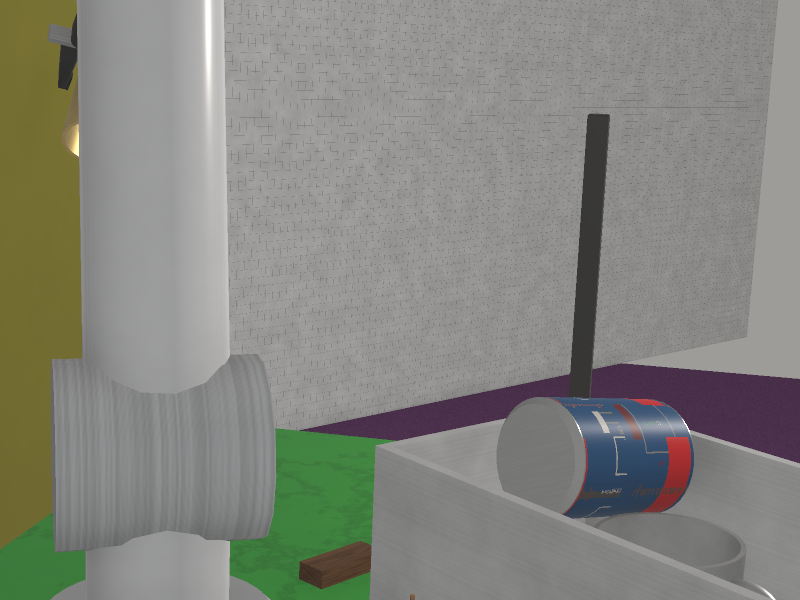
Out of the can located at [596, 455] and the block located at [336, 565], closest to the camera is the can.
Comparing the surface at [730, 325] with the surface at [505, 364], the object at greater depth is the surface at [730, 325].
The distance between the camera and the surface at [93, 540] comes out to 0.70 m.
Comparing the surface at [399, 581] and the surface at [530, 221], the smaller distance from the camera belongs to the surface at [399, 581].
